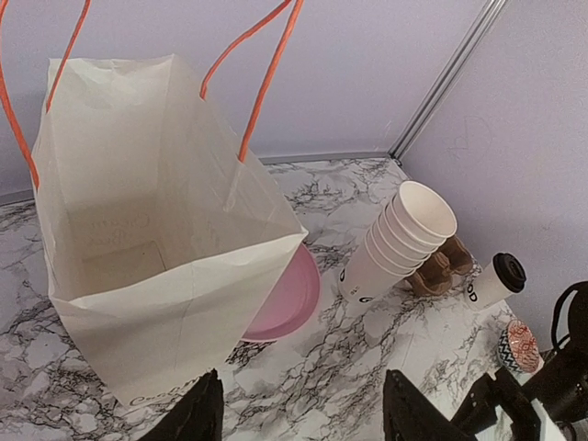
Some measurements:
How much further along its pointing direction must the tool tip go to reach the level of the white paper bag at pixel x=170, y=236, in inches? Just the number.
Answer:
9.2
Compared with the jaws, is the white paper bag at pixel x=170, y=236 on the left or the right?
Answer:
left
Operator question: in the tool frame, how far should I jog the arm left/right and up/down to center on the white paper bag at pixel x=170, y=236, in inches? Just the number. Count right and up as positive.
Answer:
-5.9, -2.4
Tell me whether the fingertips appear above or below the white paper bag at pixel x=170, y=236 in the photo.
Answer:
below
